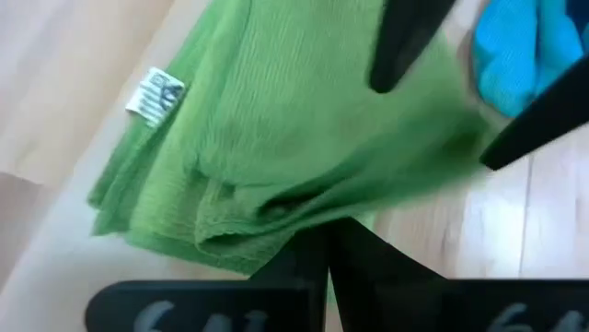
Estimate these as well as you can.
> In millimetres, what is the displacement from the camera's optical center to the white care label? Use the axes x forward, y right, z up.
(116, -55, 29)
